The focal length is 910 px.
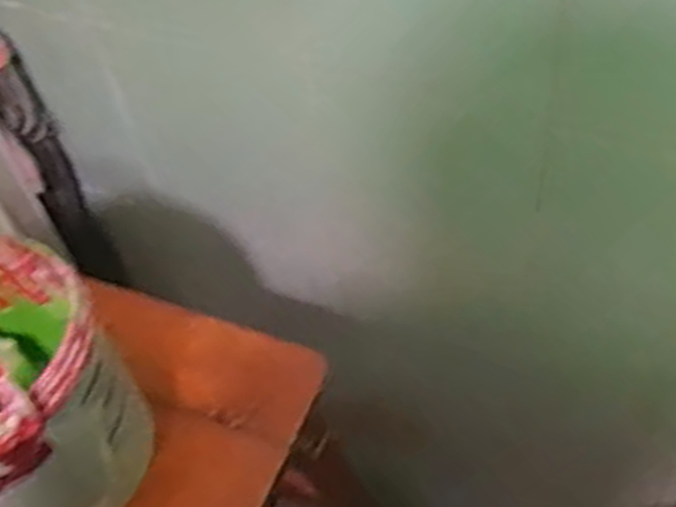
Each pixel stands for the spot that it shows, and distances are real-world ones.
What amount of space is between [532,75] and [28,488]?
519 millimetres

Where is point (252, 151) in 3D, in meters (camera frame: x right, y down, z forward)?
(-0.088, -0.108, 0.978)

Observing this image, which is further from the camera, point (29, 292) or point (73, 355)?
point (29, 292)

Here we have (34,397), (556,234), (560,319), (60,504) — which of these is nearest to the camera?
(34,397)

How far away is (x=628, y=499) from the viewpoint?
118.8 centimetres

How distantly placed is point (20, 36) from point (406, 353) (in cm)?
57.9

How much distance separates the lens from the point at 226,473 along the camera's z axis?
81.9 cm

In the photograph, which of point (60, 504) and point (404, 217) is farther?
point (404, 217)

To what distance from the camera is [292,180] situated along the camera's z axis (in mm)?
998

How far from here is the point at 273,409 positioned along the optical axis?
33.12 inches

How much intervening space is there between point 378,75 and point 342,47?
4.7 centimetres

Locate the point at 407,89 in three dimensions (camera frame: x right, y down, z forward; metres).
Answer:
(0.065, -0.150, 0.829)

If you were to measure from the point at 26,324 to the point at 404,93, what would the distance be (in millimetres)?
404

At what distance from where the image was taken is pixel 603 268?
38.38 inches

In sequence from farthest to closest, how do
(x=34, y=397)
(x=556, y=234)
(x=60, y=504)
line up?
(x=556, y=234), (x=60, y=504), (x=34, y=397)

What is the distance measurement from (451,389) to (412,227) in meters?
0.293

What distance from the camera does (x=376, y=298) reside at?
1122mm

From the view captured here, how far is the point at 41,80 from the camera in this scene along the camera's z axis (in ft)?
3.352

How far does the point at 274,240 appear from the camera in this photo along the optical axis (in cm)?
109.5

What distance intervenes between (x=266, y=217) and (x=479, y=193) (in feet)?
0.863

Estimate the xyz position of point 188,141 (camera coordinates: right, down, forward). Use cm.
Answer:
(-15.8, -12.1, 101.1)

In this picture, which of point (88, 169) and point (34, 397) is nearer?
point (34, 397)

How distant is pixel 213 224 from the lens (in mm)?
1119
